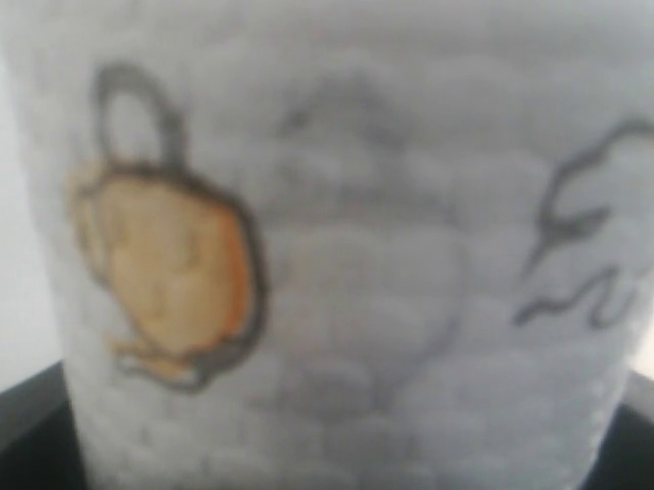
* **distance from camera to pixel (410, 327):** 0.052 meters
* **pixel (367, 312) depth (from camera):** 0.051 meters
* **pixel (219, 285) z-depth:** 0.053 meters
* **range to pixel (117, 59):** 0.048 meters
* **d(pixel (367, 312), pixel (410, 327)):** 0.005 meters
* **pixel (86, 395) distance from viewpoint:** 0.066 meters
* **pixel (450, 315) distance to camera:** 0.052 meters
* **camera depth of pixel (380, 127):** 0.046 meters
